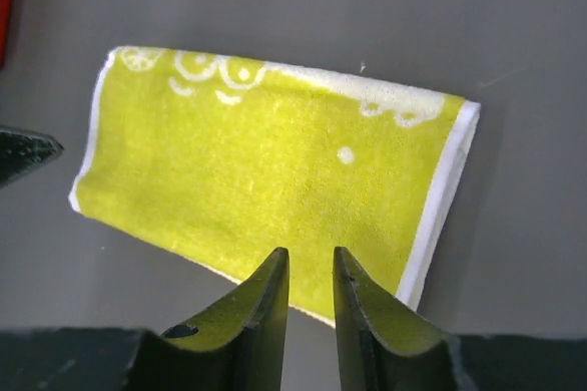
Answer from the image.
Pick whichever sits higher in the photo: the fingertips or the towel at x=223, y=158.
The towel at x=223, y=158.
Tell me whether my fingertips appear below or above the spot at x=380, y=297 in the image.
Above.
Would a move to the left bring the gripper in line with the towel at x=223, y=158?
Yep.
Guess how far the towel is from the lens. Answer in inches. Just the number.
9.3
